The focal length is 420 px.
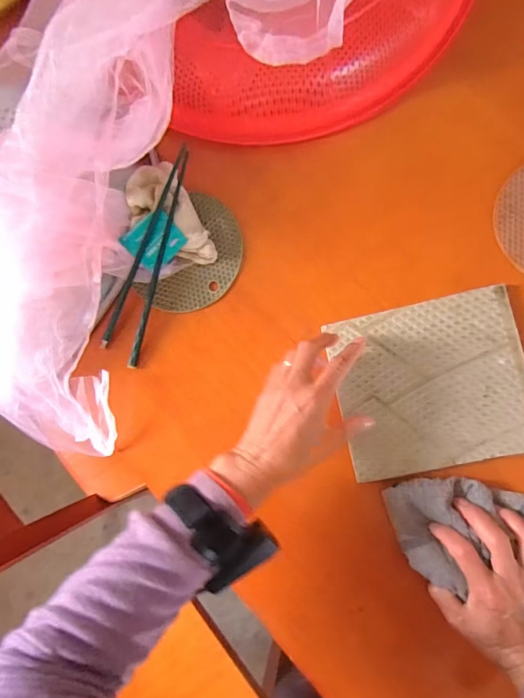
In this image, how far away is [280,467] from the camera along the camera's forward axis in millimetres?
348

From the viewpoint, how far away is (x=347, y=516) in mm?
443

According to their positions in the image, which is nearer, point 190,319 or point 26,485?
point 190,319

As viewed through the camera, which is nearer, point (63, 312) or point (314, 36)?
point (314, 36)

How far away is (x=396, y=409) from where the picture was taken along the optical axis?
0.435 meters

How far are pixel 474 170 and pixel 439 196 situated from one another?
47 millimetres

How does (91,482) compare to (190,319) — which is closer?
(190,319)

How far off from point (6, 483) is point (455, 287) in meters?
1.434

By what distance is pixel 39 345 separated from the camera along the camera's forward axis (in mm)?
458

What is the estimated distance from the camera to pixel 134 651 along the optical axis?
28.3 centimetres

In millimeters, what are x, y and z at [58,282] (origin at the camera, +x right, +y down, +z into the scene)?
(-212, -67, 451)

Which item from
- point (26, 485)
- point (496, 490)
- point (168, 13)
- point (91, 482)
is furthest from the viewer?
point (26, 485)

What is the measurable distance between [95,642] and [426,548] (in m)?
0.303

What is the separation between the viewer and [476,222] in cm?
47.0

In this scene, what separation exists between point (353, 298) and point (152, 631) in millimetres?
364

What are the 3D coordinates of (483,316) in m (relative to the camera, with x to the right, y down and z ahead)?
(0.228, -0.032, 0.439)

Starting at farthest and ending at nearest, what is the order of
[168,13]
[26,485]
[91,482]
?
[26,485] → [91,482] → [168,13]

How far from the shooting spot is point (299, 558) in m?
0.435

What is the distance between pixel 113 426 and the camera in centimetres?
46.8

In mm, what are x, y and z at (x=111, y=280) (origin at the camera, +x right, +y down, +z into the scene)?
(-173, -77, 497)

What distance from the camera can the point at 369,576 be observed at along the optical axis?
0.424 metres

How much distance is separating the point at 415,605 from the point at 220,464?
10.44 inches

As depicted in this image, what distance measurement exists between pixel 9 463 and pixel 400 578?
4.392ft
